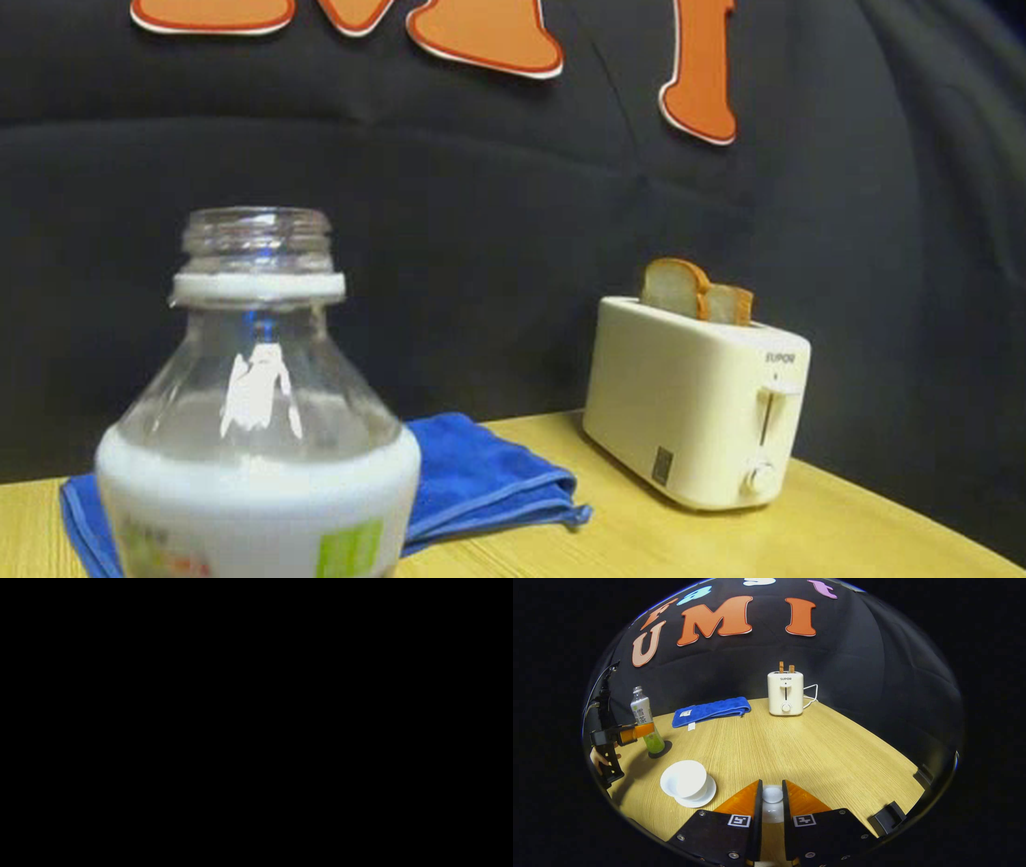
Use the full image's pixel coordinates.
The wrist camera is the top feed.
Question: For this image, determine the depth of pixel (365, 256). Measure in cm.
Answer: approximately 52 cm

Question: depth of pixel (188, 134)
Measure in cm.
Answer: approximately 40 cm

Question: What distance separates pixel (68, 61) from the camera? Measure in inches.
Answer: approximately 13 in

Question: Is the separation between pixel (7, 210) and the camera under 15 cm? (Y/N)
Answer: N

